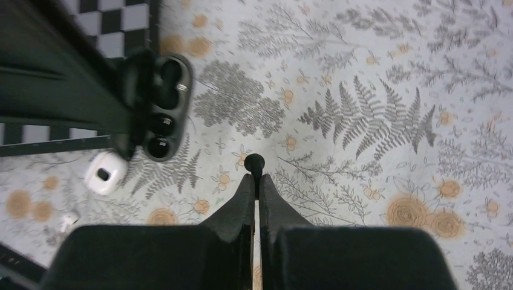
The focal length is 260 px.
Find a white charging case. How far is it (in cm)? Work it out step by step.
Pixel: (106, 172)
Opposite edges: (90, 164), (121, 181)
Apparent size = √((121 − 90)² + (181 − 164)²) = 35 px
True size ≈ 4.5 cm
Distance from the camera = focal length × true size ÷ apparent size = 260 × 4.5 ÷ 35 = 33.4 cm
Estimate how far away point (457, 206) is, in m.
0.28
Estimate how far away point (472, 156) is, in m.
0.29
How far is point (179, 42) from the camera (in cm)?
36.1
